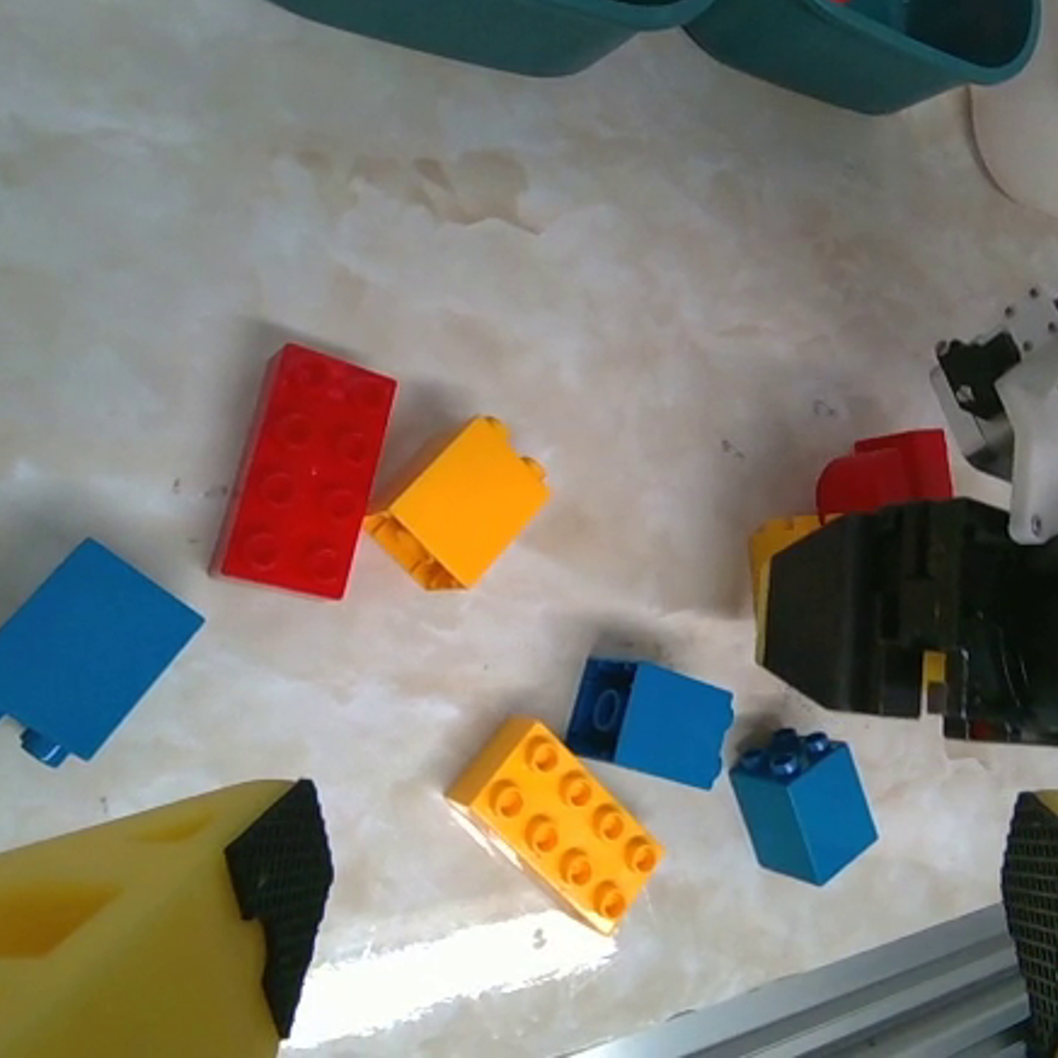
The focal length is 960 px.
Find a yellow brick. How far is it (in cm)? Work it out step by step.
Pixel: (526, 792)
Edge pixels: (482, 751), (638, 893)
Span in the image = √((638 − 482)² + (893 − 751)²) = 211 px
Physical span ≈ 6.6 cm
Depth = focal length × physical span / span in the image = 960 × 6.6 / 211 = 30.0 cm
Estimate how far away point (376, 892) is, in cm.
26.8
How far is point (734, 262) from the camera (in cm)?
37.0
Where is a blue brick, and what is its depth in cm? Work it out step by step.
Pixel: (71, 664)
Edge pixels: (16, 611), (132, 707)
Span in the image = √((132 − 16)² + (707 − 611)²) = 151 px
Physical span ≈ 3.1 cm
Depth = focal length × physical span / span in the image = 960 × 3.1 / 151 = 19.7 cm
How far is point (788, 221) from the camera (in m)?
0.389
